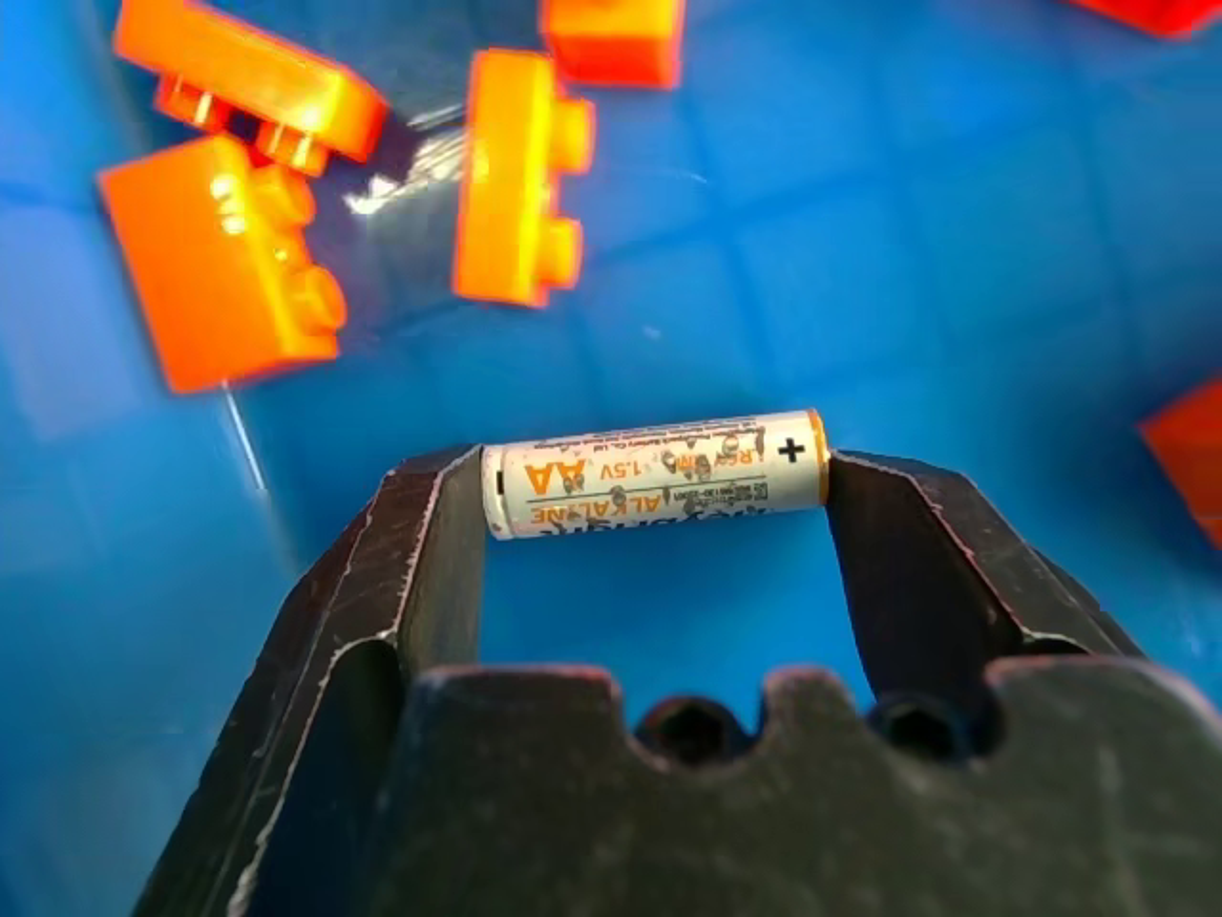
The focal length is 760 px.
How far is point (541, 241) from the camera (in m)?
0.096
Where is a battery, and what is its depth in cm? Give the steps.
Position in the image: (653, 476)
Opposite edges: (482, 494), (830, 457)
Size in pixels = √((830 - 482)² + (494 - 457)²) = 350 px
Real size ≈ 4.9 cm
Depth = focal length × real size / size in pixels = 760 × 4.9 / 350 = 10.6 cm
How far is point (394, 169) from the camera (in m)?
0.108
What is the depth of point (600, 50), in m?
0.095
